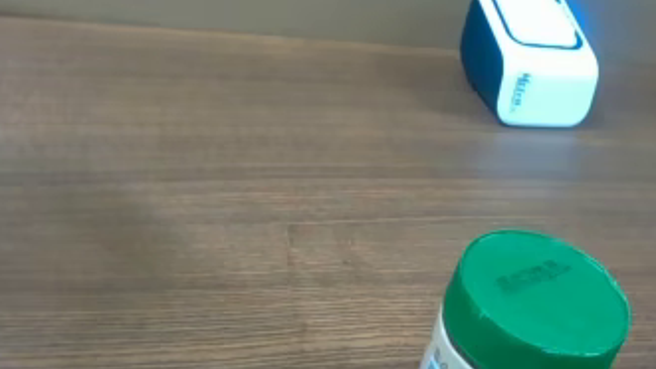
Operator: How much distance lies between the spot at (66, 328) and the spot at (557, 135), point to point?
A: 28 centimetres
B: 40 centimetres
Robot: B
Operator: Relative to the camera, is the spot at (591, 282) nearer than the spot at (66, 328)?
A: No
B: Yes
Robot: B
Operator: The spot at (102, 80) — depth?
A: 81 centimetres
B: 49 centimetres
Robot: B
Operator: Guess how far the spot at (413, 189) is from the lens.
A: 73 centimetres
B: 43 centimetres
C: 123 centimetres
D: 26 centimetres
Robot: B
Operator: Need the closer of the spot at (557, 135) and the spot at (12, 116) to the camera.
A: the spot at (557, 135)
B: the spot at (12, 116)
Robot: B
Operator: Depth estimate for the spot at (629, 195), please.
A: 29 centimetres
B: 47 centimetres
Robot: B
